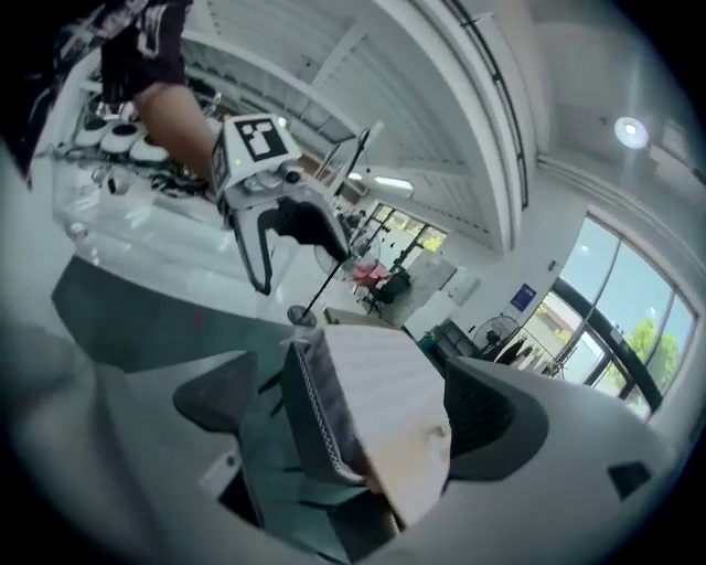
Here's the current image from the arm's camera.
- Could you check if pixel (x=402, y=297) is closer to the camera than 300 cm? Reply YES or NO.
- NO
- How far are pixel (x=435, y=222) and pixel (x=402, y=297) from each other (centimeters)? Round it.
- About 224 cm
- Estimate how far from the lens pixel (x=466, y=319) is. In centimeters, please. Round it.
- About 281 cm
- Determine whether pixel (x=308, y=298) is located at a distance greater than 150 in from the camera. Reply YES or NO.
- NO
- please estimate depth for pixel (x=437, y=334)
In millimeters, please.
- About 2996 mm
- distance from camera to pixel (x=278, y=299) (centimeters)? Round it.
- About 221 cm
